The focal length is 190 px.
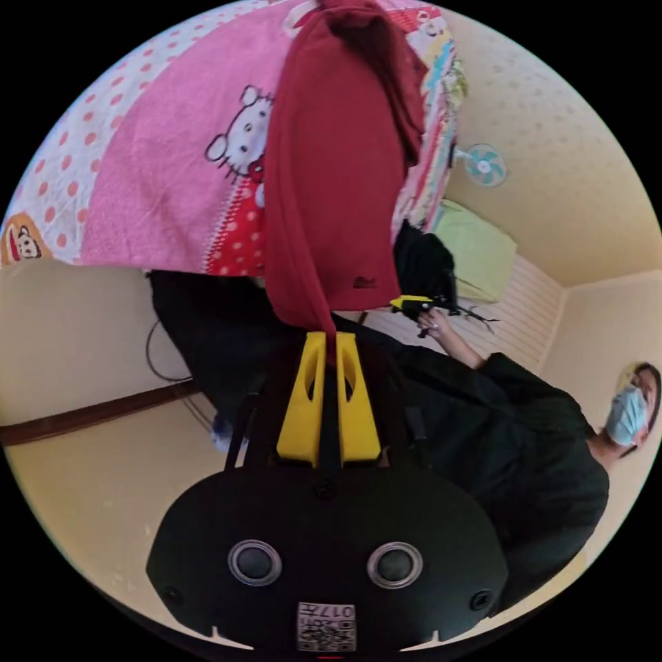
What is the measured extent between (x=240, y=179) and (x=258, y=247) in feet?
0.28

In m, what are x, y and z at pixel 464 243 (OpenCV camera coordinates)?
(1.582, -1.152, 1.883)

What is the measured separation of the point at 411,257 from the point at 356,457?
73.8cm

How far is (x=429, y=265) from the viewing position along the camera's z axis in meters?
0.65

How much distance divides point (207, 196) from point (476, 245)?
2728mm

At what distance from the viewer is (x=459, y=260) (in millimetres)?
1948

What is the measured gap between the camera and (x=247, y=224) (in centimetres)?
18.0

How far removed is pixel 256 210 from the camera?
0.18 m

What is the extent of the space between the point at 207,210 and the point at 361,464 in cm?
22.5

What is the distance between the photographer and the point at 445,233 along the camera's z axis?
191.4 cm

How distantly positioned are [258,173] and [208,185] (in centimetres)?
5.1

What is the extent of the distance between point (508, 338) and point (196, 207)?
10.705 feet

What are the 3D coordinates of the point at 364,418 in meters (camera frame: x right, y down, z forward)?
(0.012, 0.032, 0.073)

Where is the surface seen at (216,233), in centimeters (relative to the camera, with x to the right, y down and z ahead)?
(-12.1, -10.8, 16.2)

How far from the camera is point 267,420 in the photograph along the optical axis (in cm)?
7.0

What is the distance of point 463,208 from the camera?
1.78m

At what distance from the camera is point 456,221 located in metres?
1.84

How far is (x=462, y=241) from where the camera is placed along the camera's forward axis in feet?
6.19
